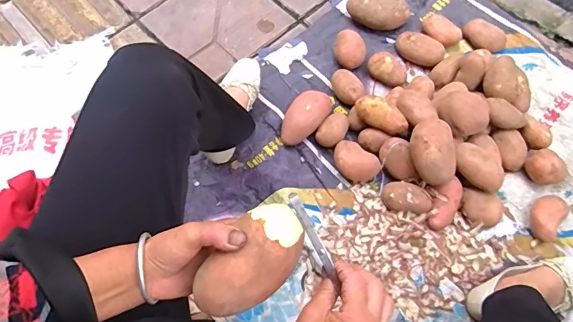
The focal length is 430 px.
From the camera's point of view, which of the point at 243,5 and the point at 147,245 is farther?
the point at 243,5

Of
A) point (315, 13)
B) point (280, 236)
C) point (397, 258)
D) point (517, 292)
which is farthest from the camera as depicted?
point (315, 13)

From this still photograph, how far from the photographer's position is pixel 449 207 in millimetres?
831

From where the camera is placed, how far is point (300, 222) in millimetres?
421

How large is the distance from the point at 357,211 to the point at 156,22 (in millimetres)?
703

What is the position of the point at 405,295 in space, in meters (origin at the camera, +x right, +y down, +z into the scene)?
(0.224, 0.254, 0.802)

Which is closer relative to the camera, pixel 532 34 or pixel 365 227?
pixel 365 227

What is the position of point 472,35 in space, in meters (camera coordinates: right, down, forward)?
(0.432, -0.293, 0.992)

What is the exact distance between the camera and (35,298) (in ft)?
1.19

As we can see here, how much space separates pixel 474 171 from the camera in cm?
81.0

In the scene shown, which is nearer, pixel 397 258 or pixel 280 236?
pixel 280 236

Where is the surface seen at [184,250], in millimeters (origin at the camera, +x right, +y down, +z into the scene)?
(-94, 83, 393)

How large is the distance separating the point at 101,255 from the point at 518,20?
1.06 meters

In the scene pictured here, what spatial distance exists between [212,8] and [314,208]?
0.60 m

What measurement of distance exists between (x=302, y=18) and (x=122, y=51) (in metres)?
0.67

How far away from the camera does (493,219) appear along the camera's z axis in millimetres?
817

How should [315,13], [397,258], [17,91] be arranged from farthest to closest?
[315,13], [17,91], [397,258]

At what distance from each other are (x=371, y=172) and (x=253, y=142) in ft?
0.86

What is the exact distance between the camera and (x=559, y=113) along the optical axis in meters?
0.92

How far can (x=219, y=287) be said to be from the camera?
0.38 metres

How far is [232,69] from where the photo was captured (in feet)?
3.08

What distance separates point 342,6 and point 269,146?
16.83 inches

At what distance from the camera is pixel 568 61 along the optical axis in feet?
3.26
